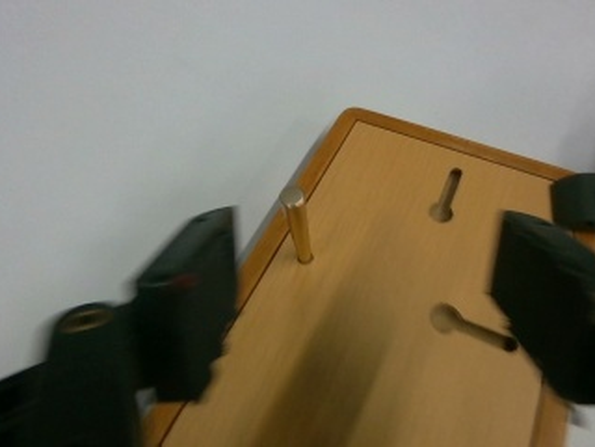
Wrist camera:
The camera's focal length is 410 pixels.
Of the spot at 532,226 and the spot at 181,64, the one sitting further away is the spot at 181,64.
The spot at 62,259 sits 7.0 inches from the camera.
The spot at 181,64 and the spot at 32,69 are 3.0 inches apart.
